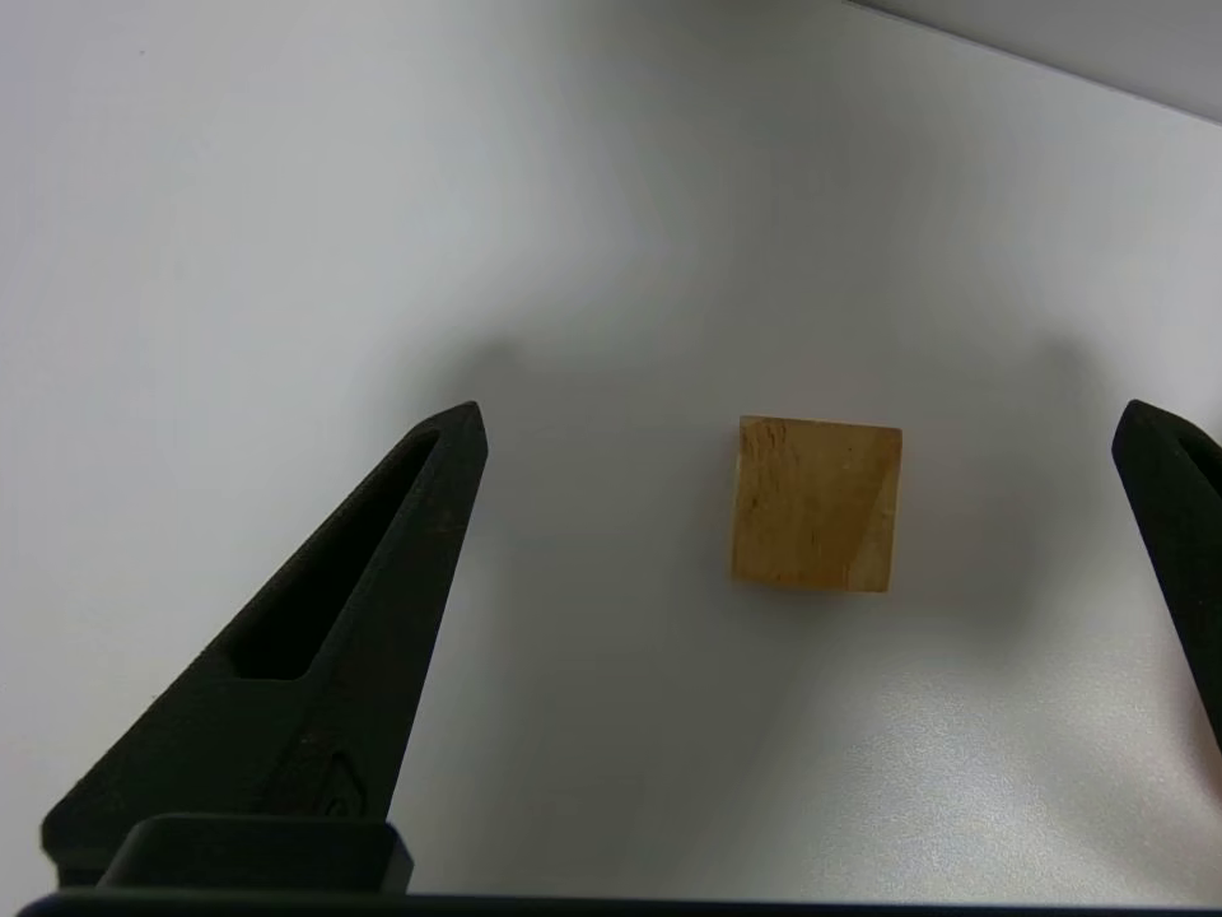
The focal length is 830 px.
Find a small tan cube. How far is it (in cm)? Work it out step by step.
Location: (817, 469)
Endpoints: (809, 589), (822, 421)
Size in the image = sqrt((822 - 809)**2 + (589 - 421)**2) = 169 px
Actual size ~ 2.7 cm
Distance = focal length * actual size / size in the image = 830 * 2.7 / 169 = 13.3 cm
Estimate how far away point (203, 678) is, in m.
0.072
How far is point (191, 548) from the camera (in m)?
0.161
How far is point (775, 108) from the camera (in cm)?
15.6
